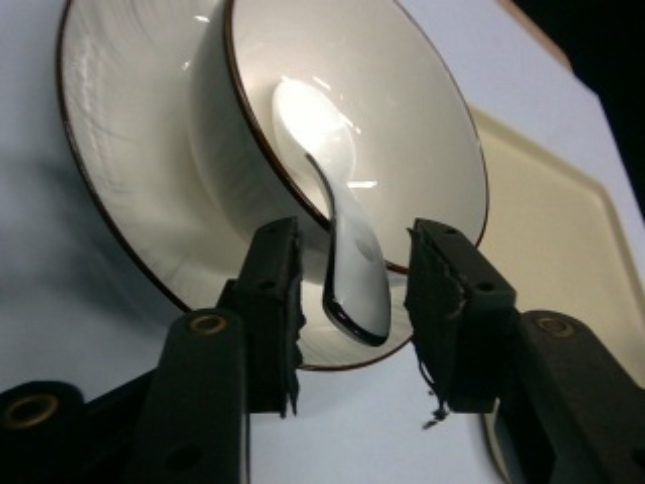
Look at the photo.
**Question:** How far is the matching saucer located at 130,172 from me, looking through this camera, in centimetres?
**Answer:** I'd say 14.0 centimetres.

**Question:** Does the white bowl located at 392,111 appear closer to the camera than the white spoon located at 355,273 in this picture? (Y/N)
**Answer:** N

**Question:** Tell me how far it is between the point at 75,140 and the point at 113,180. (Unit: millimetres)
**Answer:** Roughly 22 millimetres in a straight line.

